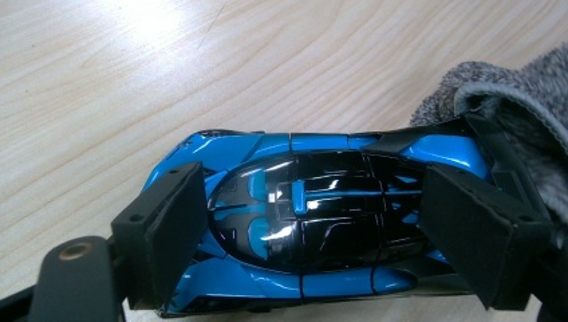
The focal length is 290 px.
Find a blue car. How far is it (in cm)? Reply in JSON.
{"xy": [314, 238], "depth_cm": 9.6}
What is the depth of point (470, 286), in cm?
6.8
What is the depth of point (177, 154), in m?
0.101
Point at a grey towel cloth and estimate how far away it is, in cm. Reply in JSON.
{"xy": [537, 132], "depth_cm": 12.3}
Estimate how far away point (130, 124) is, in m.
0.144
